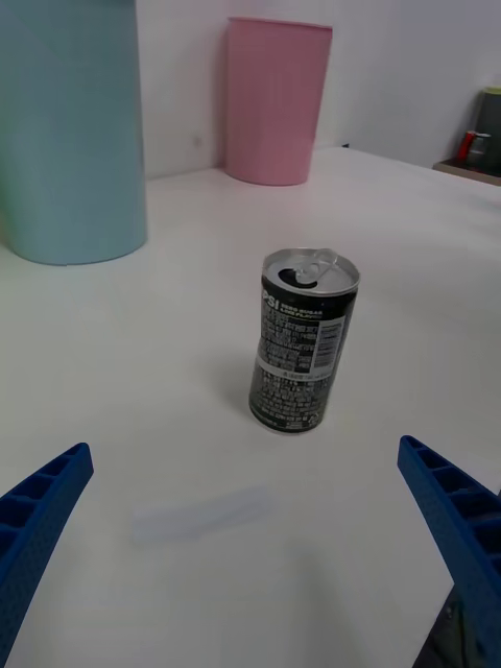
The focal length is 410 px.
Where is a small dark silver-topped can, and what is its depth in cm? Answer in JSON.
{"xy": [307, 311], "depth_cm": 20.3}
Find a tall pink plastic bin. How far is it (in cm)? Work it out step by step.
Pixel: (276, 85)
Edges: (227, 98), (319, 107)
Apparent size = √((319 − 227)² + (107 − 98)²) = 92 px
Real size ≈ 14.6 cm
Distance = focal length × real size ÷ apparent size = 410 × 14.6 ÷ 92 = 65.1 cm
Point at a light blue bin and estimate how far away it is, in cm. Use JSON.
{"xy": [72, 168], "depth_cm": 36.4}
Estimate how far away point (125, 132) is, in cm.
38.1
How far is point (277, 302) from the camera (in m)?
0.21
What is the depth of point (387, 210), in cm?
62.5
